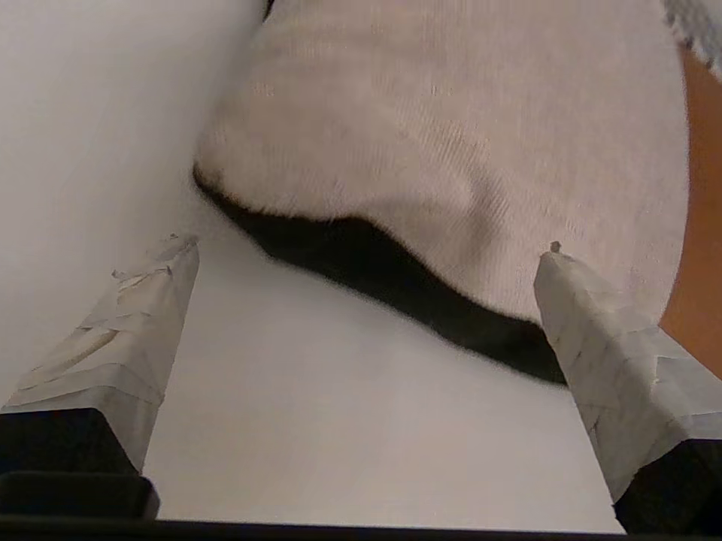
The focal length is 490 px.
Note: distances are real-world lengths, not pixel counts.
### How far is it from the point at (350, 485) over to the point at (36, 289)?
~16.1 cm

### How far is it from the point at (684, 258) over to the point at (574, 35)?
~12.8 cm

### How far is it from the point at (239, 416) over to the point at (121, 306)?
~12.0 cm

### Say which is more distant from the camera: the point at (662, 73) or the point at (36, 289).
the point at (662, 73)

